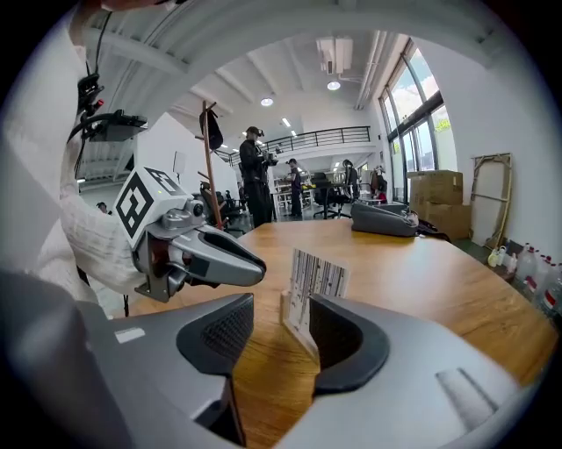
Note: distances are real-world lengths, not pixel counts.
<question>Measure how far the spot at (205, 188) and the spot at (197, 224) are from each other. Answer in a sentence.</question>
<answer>The distance of the spot at (205, 188) from the spot at (197, 224) is about 248.3 centimeters.</answer>
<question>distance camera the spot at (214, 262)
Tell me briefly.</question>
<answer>The spot at (214, 262) is at a depth of 10.8 centimeters.</answer>
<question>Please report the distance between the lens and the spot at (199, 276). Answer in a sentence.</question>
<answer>The range from the camera to the spot at (199, 276) is 10.7 centimeters.</answer>
